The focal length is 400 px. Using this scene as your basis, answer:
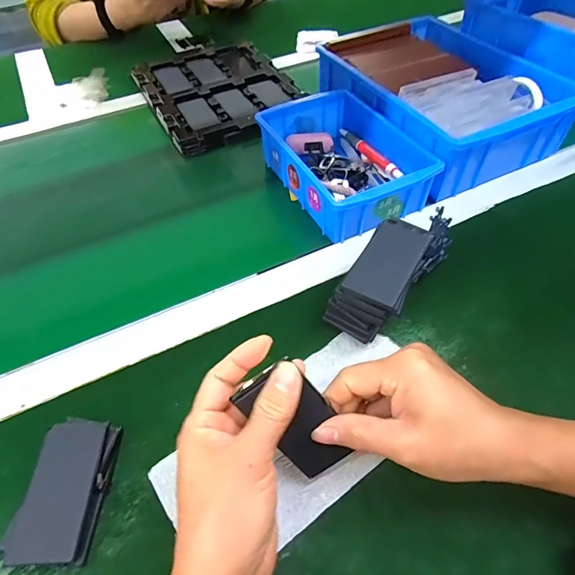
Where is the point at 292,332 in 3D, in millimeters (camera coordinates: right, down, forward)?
(5, 42, 375)

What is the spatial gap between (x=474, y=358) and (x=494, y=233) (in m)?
0.16

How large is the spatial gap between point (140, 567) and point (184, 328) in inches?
7.09

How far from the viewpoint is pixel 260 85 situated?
24.67 inches

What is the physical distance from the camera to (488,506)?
10.63 inches

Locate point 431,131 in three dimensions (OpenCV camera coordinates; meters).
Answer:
(0.151, -0.162, 0.419)

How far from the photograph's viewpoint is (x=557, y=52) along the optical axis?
0.47 meters

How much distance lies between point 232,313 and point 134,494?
0.16m

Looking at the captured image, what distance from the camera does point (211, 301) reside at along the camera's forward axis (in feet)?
1.28

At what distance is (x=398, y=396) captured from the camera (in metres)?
0.23

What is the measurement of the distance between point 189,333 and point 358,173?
0.25 meters

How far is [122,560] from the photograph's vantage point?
0.861 ft

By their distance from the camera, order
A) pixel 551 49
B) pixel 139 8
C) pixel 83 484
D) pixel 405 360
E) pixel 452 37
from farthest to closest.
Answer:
pixel 139 8, pixel 452 37, pixel 551 49, pixel 83 484, pixel 405 360

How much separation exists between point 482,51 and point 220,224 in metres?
0.43

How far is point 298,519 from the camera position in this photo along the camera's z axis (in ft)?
0.89

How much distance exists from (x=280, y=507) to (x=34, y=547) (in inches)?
6.08

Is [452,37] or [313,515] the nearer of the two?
[313,515]

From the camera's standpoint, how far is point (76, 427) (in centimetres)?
29.6

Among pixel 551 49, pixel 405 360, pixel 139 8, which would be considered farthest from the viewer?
pixel 139 8

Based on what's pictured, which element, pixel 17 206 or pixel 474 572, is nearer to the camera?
pixel 474 572

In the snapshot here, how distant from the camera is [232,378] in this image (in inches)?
10.03

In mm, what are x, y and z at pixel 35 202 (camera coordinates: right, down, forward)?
(-302, -102, 483)
